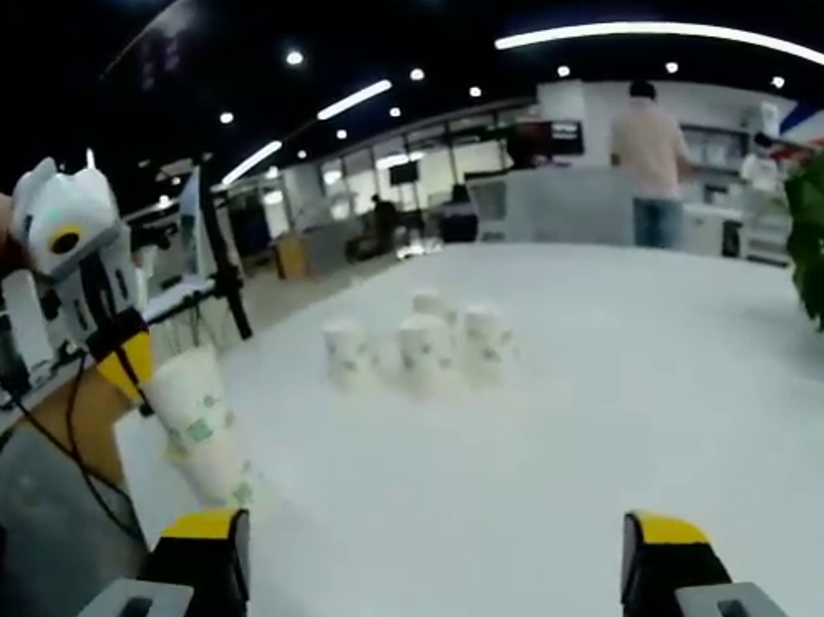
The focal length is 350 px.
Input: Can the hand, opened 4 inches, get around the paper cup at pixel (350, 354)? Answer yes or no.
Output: yes
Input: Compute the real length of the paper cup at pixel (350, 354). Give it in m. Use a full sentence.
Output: Physically, the paper cup at pixel (350, 354) is about 0.083 meters in length.
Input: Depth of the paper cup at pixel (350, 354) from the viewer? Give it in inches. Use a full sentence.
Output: The z-distance from the camera to the paper cup at pixel (350, 354) is 15.7 inches.
